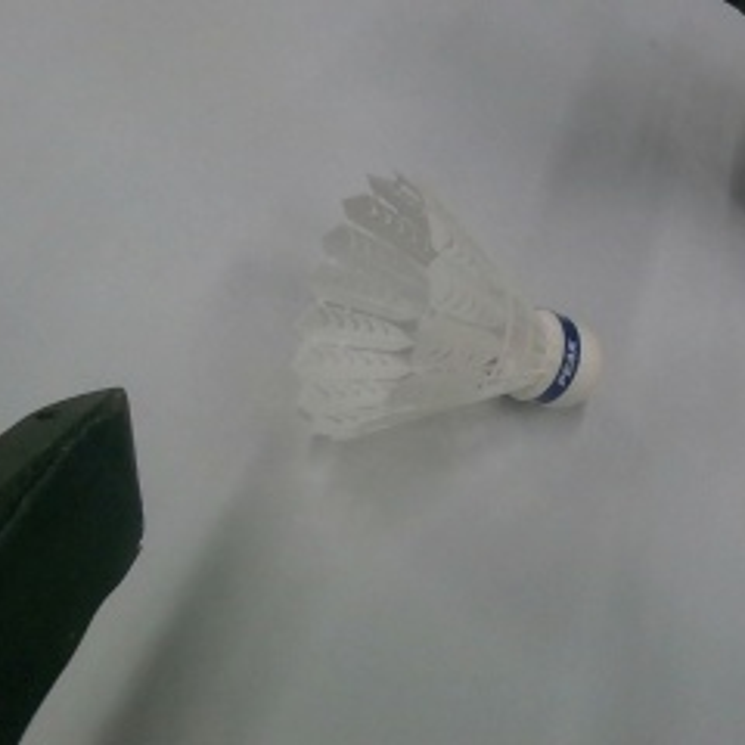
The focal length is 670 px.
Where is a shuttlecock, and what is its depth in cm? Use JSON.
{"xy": [426, 343], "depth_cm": 13.6}
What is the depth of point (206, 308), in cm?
17.9
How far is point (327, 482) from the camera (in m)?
0.164
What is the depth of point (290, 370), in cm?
17.7
